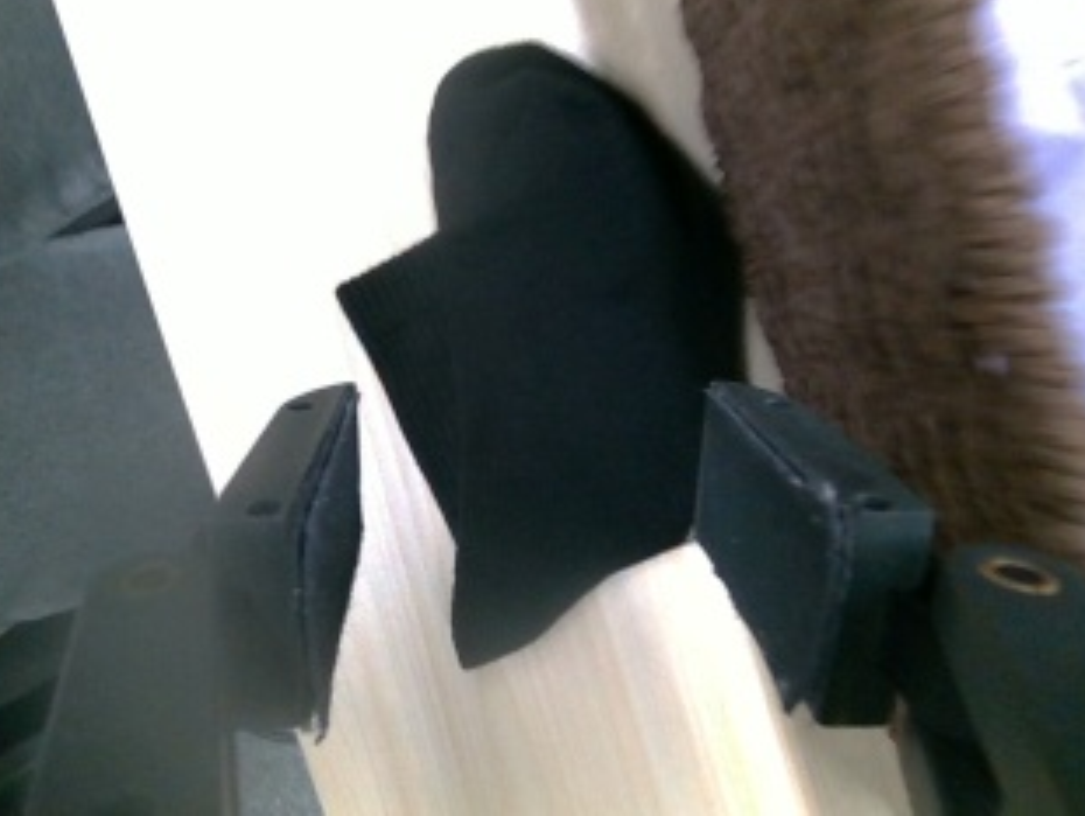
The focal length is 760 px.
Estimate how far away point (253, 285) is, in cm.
23.5
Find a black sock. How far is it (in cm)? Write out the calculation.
Position in the image: (544, 327)
Edges: (467, 62), (633, 561)
Span in the image = sqrt((633 - 467)^2 + (561 - 62)^2) = 526 px
Physical span: about 14.9 cm
Distance = focal length * physical span / span in the image = 760 * 14.9 / 526 = 21.5 cm
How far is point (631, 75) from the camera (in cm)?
20.9
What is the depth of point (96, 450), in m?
0.343
